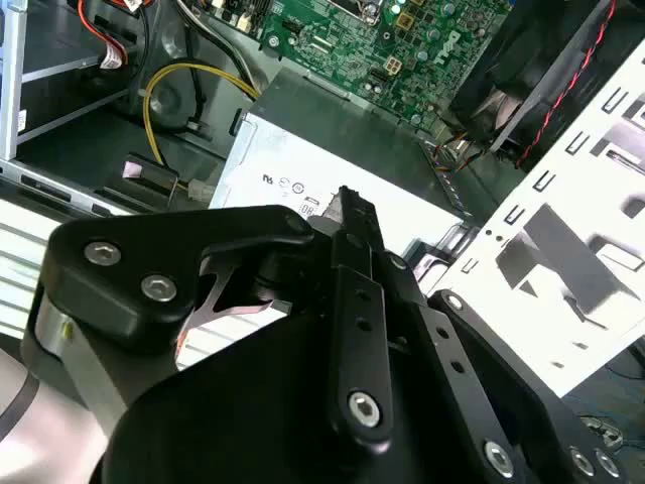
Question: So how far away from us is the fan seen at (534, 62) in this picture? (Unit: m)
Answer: 0.204

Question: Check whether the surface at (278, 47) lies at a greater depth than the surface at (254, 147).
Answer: yes

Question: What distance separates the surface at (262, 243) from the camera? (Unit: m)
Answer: 0.103

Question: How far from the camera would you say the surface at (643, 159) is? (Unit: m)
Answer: 0.357

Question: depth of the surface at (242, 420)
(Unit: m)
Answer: 0.063

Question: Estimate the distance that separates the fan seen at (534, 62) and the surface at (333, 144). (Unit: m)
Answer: 0.112

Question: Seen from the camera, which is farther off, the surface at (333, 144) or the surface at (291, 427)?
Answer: surface at (333, 144)

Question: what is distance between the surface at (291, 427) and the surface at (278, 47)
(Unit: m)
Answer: 0.308

